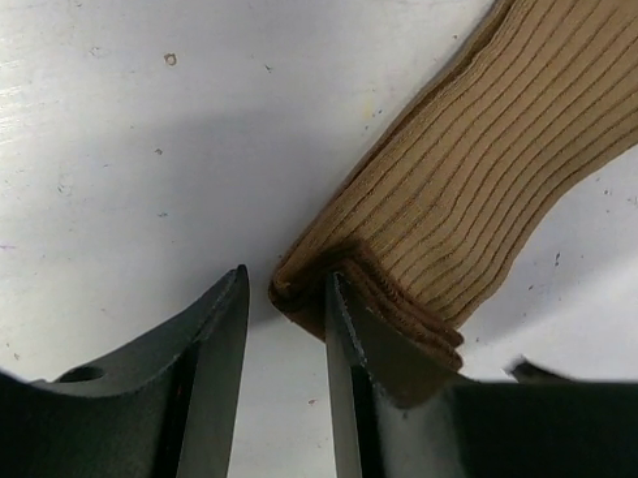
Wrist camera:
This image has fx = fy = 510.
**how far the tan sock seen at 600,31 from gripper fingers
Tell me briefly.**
The separation between the fingertips and the tan sock seen at 600,31 measures 127 mm.

